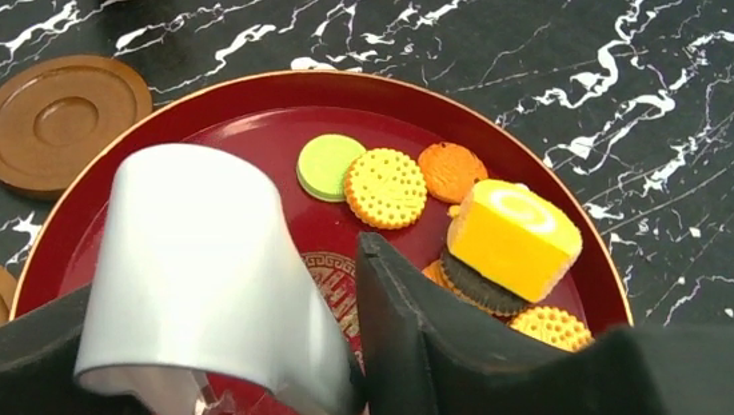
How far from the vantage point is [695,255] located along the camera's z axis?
355 mm

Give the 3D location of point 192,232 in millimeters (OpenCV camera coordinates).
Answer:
(-24, 3, 77)

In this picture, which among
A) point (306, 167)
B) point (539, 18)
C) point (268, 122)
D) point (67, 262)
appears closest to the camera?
point (67, 262)

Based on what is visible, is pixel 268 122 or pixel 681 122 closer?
pixel 268 122

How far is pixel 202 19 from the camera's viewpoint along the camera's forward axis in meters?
0.412

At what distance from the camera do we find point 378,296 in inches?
4.24

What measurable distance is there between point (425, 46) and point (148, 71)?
19.7cm

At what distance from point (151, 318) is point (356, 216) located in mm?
257

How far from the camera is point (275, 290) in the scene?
0.088m

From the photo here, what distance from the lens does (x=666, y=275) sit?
0.346 m

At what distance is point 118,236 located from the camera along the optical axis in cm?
7.8

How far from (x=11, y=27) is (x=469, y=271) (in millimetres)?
361

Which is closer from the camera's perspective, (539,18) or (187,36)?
(187,36)

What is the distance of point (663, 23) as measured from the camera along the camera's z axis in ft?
1.507

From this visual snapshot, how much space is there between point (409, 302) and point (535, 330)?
0.222 m

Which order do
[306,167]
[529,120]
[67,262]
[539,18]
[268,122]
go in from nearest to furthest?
[67,262], [306,167], [268,122], [529,120], [539,18]

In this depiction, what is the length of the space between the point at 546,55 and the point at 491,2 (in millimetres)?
64

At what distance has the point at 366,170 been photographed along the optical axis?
33.3 centimetres

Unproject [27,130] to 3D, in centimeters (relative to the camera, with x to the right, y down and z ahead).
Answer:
(-21.1, -4.8, 33.4)

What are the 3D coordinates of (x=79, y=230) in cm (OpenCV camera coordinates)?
(-16.0, 1.3, 30.6)

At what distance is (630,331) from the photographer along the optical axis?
37 mm

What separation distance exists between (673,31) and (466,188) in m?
0.235

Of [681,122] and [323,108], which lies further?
[681,122]
